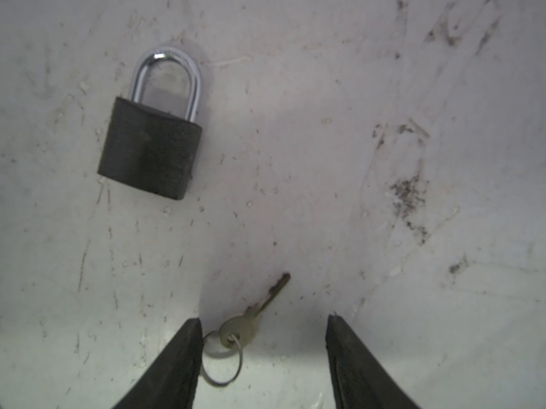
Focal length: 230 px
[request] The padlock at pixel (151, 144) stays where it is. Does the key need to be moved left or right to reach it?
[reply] left
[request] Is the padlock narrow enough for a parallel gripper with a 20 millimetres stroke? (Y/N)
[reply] N
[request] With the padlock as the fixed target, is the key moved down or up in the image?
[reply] up
